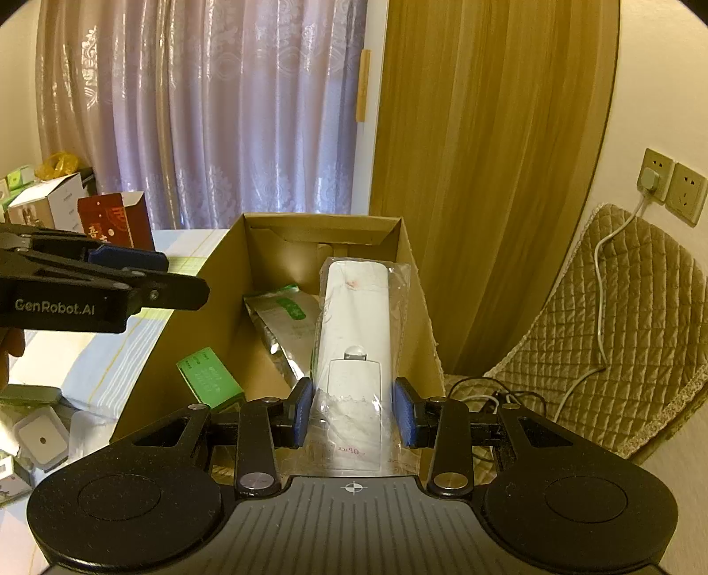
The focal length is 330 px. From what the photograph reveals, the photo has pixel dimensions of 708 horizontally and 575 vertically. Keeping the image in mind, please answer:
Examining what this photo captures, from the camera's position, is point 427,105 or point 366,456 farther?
point 427,105

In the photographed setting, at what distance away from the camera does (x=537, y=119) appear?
490mm

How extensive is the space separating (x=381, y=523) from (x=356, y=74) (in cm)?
140.9

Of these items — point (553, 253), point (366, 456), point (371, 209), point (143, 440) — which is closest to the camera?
point (143, 440)

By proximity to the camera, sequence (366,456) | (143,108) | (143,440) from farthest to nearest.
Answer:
1. (143,108)
2. (366,456)
3. (143,440)

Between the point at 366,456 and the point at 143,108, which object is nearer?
the point at 366,456

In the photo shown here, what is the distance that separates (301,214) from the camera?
0.400 meters

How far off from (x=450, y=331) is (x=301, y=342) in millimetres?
566

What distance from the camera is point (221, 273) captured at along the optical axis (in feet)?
1.130

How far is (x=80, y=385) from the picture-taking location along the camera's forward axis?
30.3 cm

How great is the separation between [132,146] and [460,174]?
1.449 metres

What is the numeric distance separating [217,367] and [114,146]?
164.1cm

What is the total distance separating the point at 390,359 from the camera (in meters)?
0.148

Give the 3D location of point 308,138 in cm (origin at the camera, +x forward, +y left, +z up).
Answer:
(125.9, 19.6, 70.9)

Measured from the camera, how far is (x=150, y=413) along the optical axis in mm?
198

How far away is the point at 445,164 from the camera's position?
56.1cm

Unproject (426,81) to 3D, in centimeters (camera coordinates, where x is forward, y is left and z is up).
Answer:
(46.3, -12.4, 38.8)

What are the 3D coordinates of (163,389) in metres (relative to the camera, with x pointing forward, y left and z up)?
(0.219, 0.148, -0.064)

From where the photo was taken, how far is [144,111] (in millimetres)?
1037

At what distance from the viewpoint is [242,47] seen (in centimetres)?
99.9

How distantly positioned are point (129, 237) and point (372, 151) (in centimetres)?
44.5

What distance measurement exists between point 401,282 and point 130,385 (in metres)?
0.340

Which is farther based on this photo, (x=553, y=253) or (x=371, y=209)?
(x=553, y=253)
